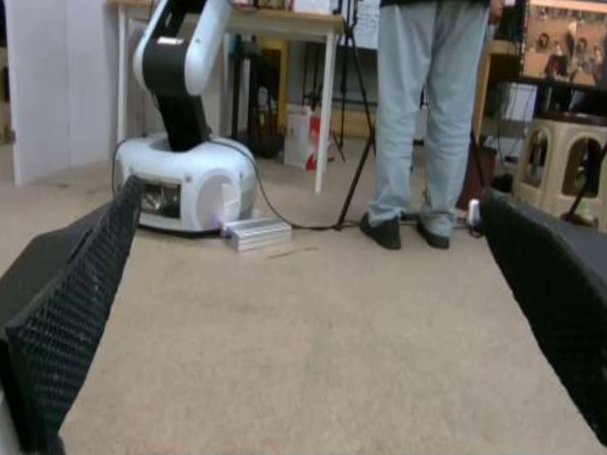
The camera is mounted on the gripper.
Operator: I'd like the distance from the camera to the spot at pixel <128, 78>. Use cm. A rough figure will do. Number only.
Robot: 213
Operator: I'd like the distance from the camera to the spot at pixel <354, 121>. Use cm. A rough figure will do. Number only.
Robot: 347
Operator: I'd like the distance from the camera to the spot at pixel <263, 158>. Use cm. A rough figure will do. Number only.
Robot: 252
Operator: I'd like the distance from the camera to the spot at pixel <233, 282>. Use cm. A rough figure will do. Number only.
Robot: 114
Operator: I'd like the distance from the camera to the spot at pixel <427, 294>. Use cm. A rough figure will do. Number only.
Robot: 121
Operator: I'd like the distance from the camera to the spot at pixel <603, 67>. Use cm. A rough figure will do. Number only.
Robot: 173
